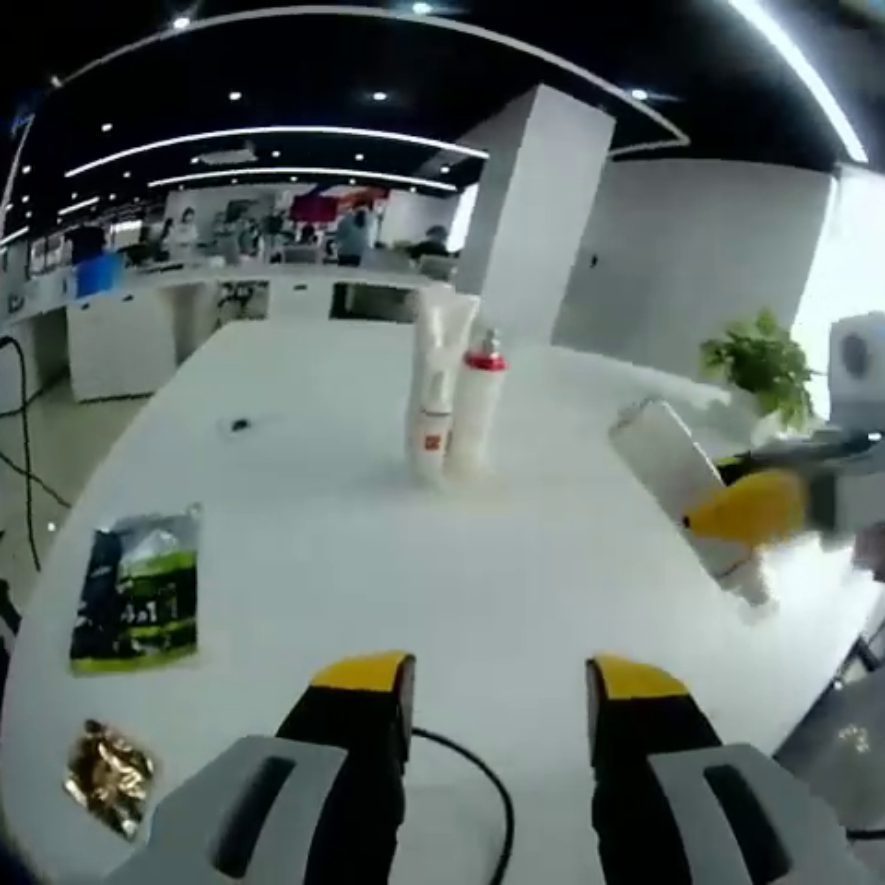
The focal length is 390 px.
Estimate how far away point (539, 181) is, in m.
2.078
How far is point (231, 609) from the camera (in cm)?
20.8
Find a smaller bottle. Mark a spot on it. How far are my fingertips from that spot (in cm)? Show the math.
Where the fingertips would meet: pixel (495, 631), depth ≈ 12.4 cm
Smaller bottle: pixel (482, 373), depth ≈ 37.1 cm
Ahead = object depth - fingertip depth = 37.1 - 12.4 = 24.7 cm
Right of the fingertips ≈ -1.8 cm
Down from the fingertips ≈ -15.5 cm
Distance = √(ahead² + right² + down²) = √(24.7² + (-1.8)² + (-15.5)²) = 29.2 cm
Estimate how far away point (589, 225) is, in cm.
302.2
